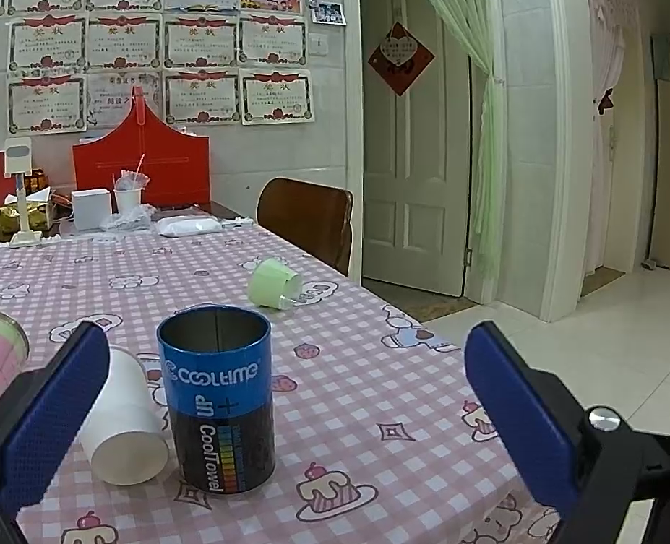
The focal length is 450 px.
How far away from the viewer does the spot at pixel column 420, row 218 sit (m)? About 2.51 meters
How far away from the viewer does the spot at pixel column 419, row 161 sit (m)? About 2.42 meters
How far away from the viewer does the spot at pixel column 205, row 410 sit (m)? About 0.23 meters
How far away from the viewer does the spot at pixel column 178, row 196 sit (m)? About 1.24 meters
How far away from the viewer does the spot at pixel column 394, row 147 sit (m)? About 2.49 meters
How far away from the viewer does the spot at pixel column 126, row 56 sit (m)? About 1.21 meters
